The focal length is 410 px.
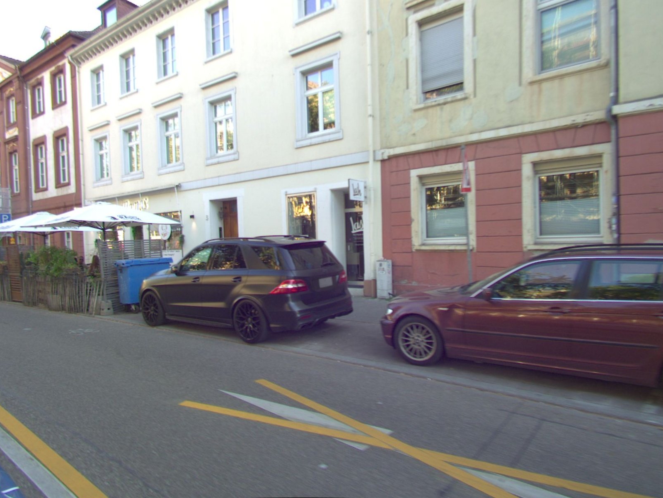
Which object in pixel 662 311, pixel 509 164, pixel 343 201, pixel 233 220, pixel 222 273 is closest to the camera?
pixel 662 311

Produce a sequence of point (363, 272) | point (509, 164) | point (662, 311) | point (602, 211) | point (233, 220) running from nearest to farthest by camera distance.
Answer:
point (662, 311)
point (602, 211)
point (509, 164)
point (363, 272)
point (233, 220)

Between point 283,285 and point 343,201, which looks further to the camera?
point 343,201

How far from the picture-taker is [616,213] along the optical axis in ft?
25.6

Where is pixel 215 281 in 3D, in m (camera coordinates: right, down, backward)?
(-2.03, 0.55, -7.12)

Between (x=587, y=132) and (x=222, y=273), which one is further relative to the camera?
(x=587, y=132)

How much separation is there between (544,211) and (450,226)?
1.95 metres

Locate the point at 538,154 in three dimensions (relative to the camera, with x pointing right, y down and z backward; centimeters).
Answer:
(409, -182, -848)

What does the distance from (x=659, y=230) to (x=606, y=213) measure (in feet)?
2.99

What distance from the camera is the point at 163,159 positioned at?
15.5 meters

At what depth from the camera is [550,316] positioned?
4.40 metres

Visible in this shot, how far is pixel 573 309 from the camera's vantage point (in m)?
4.32

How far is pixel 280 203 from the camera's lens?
484 inches

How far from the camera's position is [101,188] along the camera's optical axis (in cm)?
1772

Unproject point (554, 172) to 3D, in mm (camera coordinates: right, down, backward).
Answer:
(4423, -1477, -8550)

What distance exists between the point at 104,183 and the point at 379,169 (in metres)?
13.3

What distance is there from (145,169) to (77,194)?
5.54 m

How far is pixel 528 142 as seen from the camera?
857 cm

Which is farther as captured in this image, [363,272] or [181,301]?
[363,272]

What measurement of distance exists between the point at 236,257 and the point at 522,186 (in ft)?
19.3

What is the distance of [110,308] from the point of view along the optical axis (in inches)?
384

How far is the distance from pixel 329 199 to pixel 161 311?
5332 mm

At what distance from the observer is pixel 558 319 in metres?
4.38
